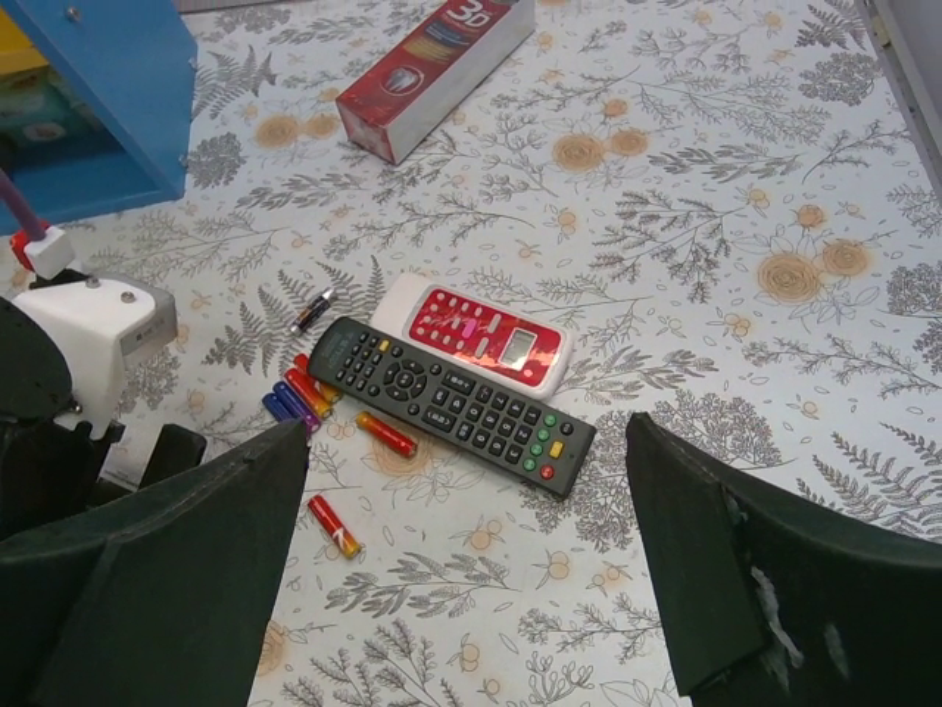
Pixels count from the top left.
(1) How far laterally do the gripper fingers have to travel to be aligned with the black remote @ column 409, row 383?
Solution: Left: 38mm
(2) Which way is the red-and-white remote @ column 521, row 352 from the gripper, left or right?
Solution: Right
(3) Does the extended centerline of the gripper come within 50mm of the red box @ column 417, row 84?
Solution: No
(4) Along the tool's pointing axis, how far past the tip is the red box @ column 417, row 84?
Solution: 373mm
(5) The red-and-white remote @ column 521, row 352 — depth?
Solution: 368mm
